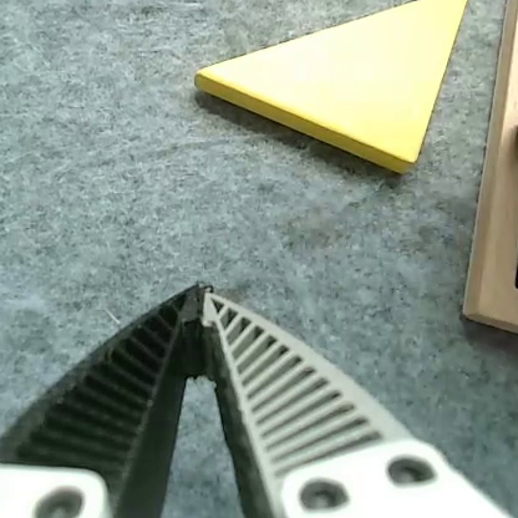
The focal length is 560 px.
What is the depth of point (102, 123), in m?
0.163
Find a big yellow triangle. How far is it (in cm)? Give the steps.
Position in the image: (354, 84)
Edge pixels: (330, 29), (371, 159)
Apparent size = √((371 − 330)² + (159 − 29)²) = 136 px
Real size ≈ 4.2 cm
Depth = focal length × real size / apparent size = 560 × 4.2 / 136 = 17.3 cm
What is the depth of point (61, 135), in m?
0.161
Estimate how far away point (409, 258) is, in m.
0.162
